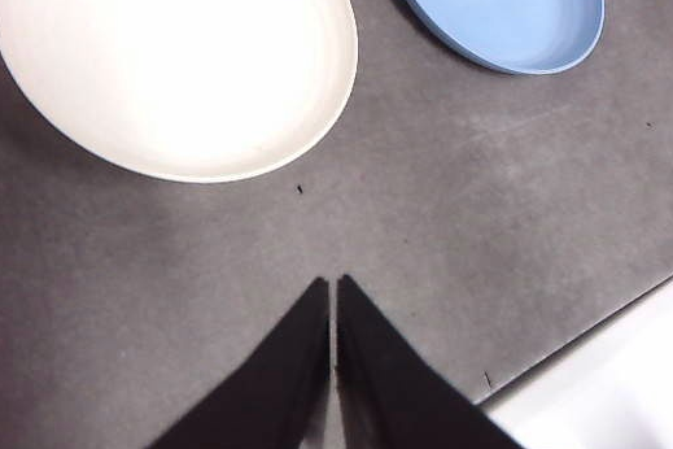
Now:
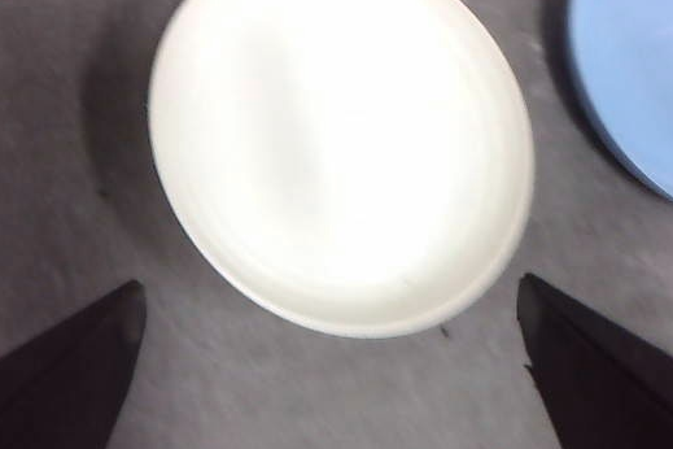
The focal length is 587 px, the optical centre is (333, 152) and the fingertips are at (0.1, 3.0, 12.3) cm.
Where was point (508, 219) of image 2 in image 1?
[342, 87]
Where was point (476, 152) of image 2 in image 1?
[312, 38]
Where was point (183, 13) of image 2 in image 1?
out of view
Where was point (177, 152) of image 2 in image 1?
[22, 48]
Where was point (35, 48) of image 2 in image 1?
out of view
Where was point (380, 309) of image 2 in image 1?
[233, 166]
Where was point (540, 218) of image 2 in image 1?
[378, 93]
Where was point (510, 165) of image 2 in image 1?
[341, 45]
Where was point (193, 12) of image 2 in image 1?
out of view
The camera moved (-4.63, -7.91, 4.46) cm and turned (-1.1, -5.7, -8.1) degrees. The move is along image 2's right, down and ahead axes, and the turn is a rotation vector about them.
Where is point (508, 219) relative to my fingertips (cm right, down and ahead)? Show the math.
In image 1: (342, 87)
Lens distortion: small
Without the rotation = (342, 87) rotated by (1.1, 5.7, 8.1) degrees = (411, 81)
Disparity in y = 81 - 219 = -138 px
Pixels from centre = 81 - 152 = -71 px
Depth = (focal length * move down - pixels from centre * move ahead) / disparity = (587 * (-7.91) - (-71) * 4.46) / (-138) = (-4643.17 - (-316.66)) / (-138) = -4326.51 / (-138) = 31.4 cm
Right of the camera = (x - centre x) * depth / focal length = (508 - 333) * 31.4 / 587 = 9.4 cm
Down from the camera = (y - centre y) * depth / focal length = (219 - 152) * 31.4 / 587 = 3.6 cm
From the fingertips = (right, down, depth) - fingertips = (9.4, 3.6, 31.4) - (0.1, 3.0, 12.3) = (9.3, 0.6, 19.1) cm
Between the fingers? no
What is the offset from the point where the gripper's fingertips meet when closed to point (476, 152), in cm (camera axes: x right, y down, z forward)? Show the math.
In image 1: (312, 38)
Lens distortion: small
Without the rotation = (312, 38) rotated by (1.1, 5.7, 8.1) degrees = (388, 28)
Disparity in y = 28 - 152 = -124 px
Pixels from centre = 28 - 152 = -124 px
Depth = (focal length * move down - pixels from centre * move ahead) / disparity = (587 * (-7.91) - (-124) * 4.46) / (-124) = (-4643.17 - (-553.04)) / (-124) = -4090.13 / (-124) = 33.0 cm
Right of the camera = (x - centre x) * depth / focal length = (476 - 333) * 33.0 / 587 = 8.0 cm
Down from the camera = (y - centre y) * depth / focal length = (152 - 152) * 33.0 / 587 = 0.0 cm
From the fingertips = (right, down, depth) - fingertips = (8.0, 0.0, 33.0) - (0.1, 3.0, 12.3) = (7.9, -3.0, 20.7) cm
Between the fingers? no
